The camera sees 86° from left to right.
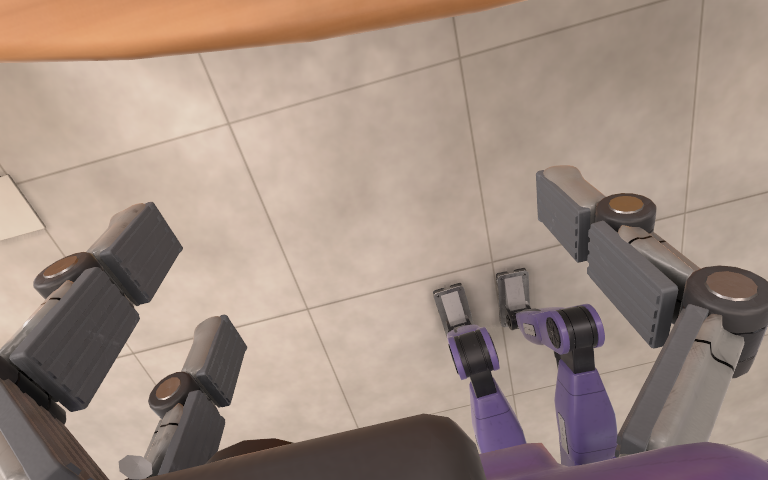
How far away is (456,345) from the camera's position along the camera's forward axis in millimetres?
871

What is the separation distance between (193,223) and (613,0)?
3.995ft

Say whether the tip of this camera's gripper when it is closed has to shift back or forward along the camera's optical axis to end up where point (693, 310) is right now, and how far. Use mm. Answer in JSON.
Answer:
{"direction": "back", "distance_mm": 70}

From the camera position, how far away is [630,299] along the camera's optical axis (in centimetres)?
10.4

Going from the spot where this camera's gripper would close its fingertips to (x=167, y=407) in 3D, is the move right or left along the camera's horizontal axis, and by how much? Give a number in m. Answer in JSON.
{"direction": "left", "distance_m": 0.064}

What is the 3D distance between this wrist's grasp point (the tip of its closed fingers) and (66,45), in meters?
0.289

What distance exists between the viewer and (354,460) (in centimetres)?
2.3

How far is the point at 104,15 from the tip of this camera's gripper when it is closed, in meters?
0.271

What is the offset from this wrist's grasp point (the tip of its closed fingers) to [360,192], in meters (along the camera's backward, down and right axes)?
(-0.996, -0.133, -0.060)

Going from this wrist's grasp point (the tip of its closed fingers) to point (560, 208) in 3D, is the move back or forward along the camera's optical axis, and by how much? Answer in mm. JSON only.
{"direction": "back", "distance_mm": 24}

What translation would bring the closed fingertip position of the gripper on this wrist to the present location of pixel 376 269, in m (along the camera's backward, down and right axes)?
(-1.110, 0.091, -0.017)

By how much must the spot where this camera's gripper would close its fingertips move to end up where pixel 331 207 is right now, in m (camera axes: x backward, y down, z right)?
(-1.010, -0.092, -0.143)

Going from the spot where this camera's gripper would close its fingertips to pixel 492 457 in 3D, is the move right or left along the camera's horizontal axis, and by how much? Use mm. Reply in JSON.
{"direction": "right", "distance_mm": 19}

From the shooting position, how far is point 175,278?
1232 millimetres

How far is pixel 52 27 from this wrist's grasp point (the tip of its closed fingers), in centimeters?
29.4

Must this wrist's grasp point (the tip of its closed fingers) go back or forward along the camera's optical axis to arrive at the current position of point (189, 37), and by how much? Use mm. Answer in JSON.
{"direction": "forward", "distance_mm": 137}

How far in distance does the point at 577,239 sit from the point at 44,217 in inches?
55.29

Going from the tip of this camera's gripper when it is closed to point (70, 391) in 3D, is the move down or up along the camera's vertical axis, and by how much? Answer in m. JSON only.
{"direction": "down", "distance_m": 0.034}

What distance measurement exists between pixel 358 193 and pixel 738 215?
1.169 metres

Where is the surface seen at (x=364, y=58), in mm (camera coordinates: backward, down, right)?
(-998, -441, -47)
